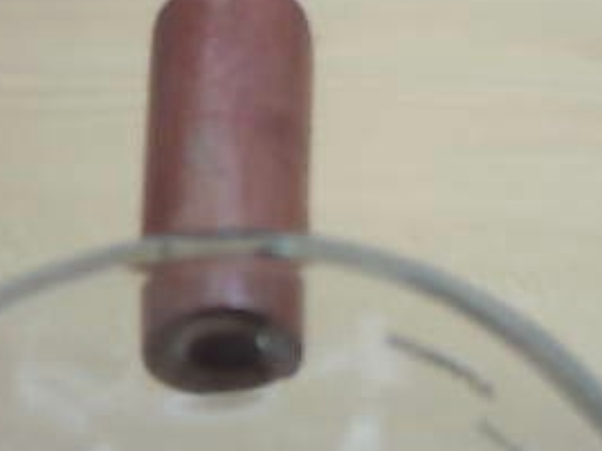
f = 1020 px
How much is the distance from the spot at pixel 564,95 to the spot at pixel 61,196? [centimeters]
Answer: 13
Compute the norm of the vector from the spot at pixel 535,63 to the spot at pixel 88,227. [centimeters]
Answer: 13
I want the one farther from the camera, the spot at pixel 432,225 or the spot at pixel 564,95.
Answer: spot at pixel 564,95
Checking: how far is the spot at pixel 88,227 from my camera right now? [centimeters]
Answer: 24
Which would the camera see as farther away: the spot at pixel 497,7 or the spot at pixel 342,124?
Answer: spot at pixel 497,7
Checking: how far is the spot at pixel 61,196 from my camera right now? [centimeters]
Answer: 25
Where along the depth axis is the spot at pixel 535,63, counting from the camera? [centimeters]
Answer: 29
